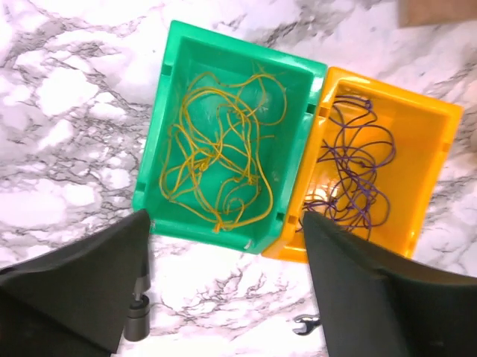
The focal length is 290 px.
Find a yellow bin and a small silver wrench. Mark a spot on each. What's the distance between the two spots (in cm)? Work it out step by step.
Yellow bin: at (422, 123), depth ≈ 25.1 cm
Small silver wrench: at (310, 321), depth ≈ 34.6 cm
Gap across the image ≈ 23.1 cm
Depth gap = 34.6 − 25.1 = 9.5 cm
Straight-line distance = √(gap across the image² + depth gap²) = √(23.1² + 9.5²) = 25.0 cm
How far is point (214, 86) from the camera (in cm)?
28.3
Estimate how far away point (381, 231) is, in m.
0.28
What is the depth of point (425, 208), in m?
0.25
